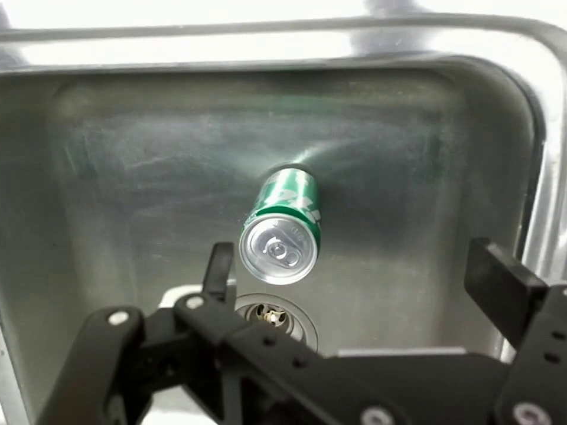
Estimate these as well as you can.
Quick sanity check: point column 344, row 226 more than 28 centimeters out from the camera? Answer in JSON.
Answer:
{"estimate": true}
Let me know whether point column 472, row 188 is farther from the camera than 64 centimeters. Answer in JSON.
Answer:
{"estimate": false}
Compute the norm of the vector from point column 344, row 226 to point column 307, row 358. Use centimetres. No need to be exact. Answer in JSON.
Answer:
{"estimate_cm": 30}
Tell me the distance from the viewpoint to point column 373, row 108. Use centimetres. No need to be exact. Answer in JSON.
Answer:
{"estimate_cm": 35}
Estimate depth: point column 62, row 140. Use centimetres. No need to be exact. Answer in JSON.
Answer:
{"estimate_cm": 36}
